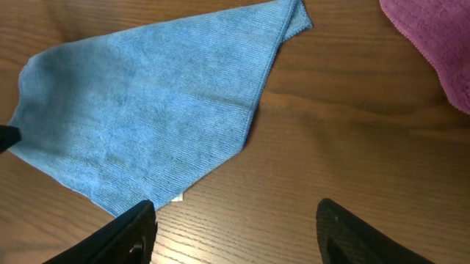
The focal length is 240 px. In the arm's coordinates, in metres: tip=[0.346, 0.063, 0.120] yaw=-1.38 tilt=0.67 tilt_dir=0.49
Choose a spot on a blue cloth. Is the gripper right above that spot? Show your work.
Blue cloth: pixel (139, 97)
Going straight down, the gripper lands at: (265, 197)
Error right in the picture ≈ -0.138 m
Error up in the picture ≈ 0.105 m
Picture right, in the arm's axes = (cos(yaw), sin(yaw)) = (cos(-1.38), sin(-1.38)) = (0.190, -0.982)
Picture up, in the arm's axes = (-sin(yaw), cos(yaw)) = (0.982, 0.190)
Move = error right · picture right + error up · picture up = -0.138 · (0.190, -0.982) + 0.105 · (0.982, 0.190) = (0.077, 0.155) m
Target = tip + move = (0.346, 0.063) + (0.077, 0.155) = (0.423, 0.218) m
Distance to move = √(0.077² + 0.155²) = 0.173 m
Lined up (within 0.02 m)? 0.173 ≥ 0.02, so no
